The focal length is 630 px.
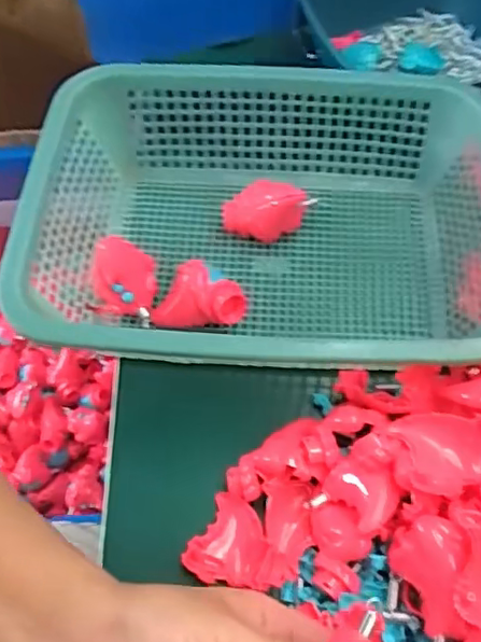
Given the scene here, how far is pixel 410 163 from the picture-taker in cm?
55.6

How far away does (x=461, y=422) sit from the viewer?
14.37 inches

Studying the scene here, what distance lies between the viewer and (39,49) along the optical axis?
3.860 ft

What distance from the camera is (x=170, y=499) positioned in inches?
20.29

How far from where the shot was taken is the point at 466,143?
50.4 centimetres

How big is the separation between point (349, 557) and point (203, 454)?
0.556 ft

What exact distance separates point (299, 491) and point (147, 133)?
336 mm

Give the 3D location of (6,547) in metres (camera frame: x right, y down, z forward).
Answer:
(-0.108, 0.107, 0.295)

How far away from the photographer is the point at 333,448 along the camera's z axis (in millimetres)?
400

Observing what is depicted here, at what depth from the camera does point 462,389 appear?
0.40 m

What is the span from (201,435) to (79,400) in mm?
497

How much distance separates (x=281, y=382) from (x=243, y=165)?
0.21 m

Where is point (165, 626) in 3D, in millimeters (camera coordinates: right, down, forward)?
(-29, 122, 246)

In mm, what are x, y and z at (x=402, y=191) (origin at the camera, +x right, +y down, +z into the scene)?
(149, -116, 570)

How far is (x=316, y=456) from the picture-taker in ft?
1.32

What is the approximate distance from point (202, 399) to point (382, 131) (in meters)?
0.28

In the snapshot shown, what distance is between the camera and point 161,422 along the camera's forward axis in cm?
50.6

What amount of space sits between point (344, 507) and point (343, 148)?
32.0 cm
